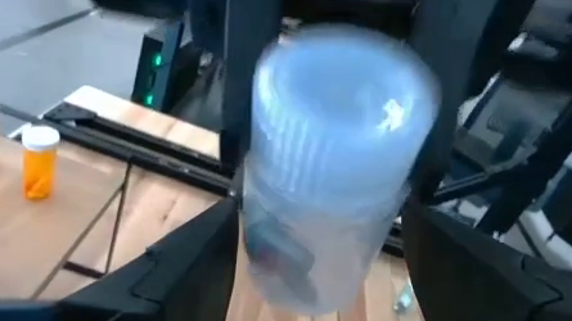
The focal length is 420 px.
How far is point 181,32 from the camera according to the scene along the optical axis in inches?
64.40

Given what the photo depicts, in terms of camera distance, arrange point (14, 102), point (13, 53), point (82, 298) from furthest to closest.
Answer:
point (13, 53) → point (14, 102) → point (82, 298)

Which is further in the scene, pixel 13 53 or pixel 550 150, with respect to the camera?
pixel 13 53

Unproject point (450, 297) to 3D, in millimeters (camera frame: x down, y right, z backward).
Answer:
(27, 32, -81)

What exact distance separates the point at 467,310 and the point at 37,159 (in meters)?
0.358

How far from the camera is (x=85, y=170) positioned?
1.367 feet

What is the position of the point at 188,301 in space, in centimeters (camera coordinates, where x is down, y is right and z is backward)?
(2.3, -1.6, -6.7)

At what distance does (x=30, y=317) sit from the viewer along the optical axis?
0.035m

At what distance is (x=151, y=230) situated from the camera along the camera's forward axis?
57.7 cm

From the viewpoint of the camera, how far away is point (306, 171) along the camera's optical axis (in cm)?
8.2

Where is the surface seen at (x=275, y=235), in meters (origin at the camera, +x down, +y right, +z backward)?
(0.017, -0.002, -0.095)

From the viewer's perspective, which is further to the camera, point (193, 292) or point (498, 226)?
point (498, 226)

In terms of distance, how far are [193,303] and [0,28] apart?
3.218m

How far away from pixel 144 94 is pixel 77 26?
148.9cm

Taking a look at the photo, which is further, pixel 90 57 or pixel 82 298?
pixel 90 57

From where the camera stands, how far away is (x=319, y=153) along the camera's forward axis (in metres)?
0.079

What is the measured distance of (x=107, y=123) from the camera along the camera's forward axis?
71.7cm

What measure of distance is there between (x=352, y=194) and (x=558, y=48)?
0.334 feet

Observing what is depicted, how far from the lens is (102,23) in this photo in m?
3.205

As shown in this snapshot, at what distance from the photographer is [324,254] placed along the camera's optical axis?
0.320ft

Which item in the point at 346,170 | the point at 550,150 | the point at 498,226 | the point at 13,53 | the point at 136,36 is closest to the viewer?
the point at 346,170

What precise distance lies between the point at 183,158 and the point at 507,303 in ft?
2.243

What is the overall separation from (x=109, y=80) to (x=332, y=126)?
8.998 ft
